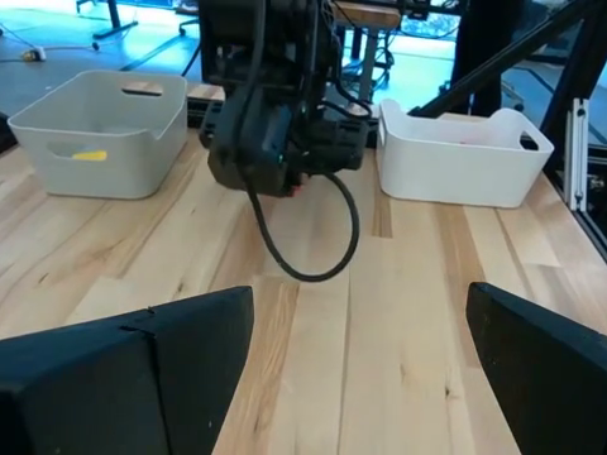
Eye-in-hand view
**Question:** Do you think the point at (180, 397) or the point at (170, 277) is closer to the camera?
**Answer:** The point at (180, 397).

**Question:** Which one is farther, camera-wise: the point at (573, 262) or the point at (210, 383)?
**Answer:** The point at (573, 262).

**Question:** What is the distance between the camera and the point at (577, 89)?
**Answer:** 53.3 cm.

